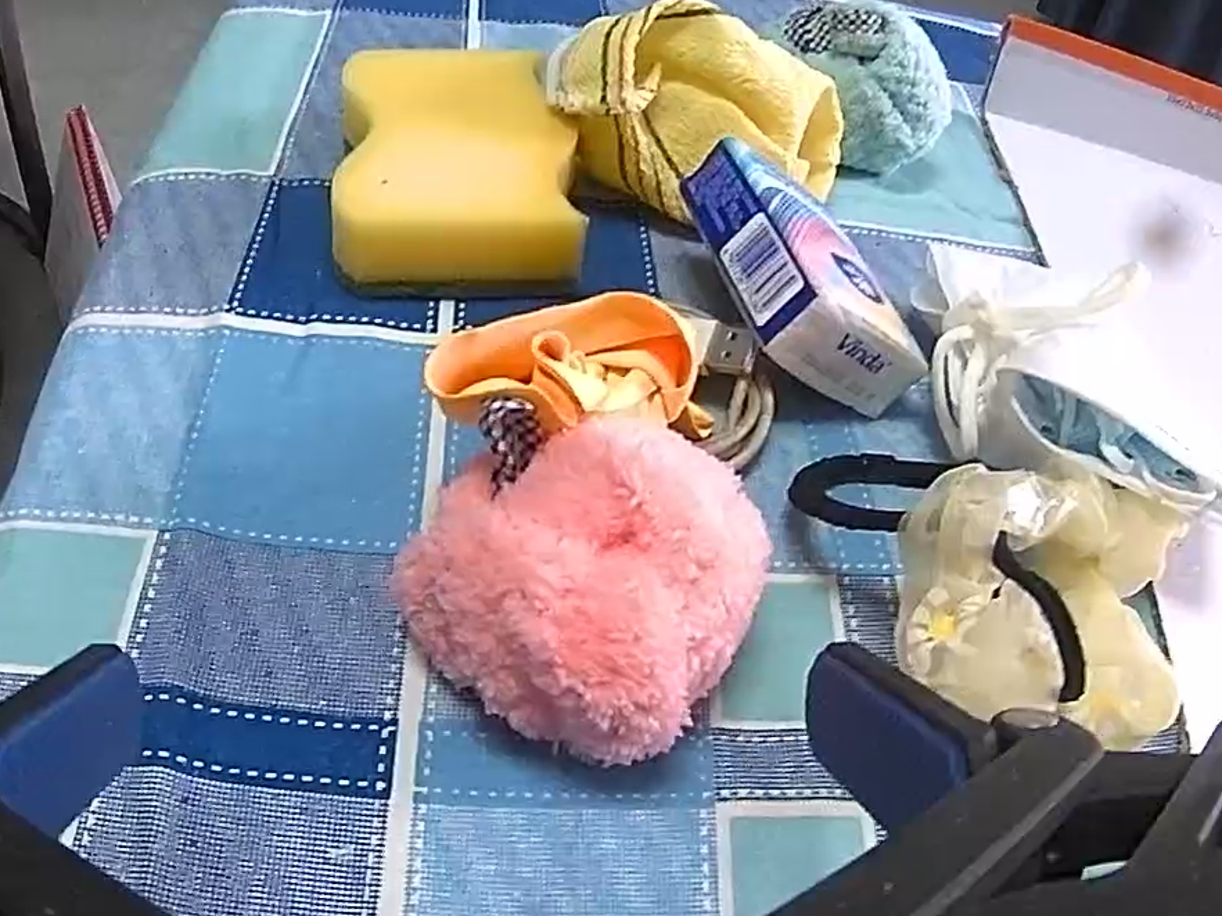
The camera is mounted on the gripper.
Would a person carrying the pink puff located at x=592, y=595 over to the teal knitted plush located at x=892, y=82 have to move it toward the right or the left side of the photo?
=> Right.
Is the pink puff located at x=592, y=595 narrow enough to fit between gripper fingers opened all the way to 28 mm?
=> No.
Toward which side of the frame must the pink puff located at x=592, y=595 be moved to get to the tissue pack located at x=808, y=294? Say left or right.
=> Right.
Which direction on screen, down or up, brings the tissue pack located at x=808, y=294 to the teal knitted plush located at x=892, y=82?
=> Up.
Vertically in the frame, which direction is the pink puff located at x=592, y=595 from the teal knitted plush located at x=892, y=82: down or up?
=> Down.
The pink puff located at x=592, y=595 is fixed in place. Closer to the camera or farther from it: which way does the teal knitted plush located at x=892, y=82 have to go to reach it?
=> Closer.
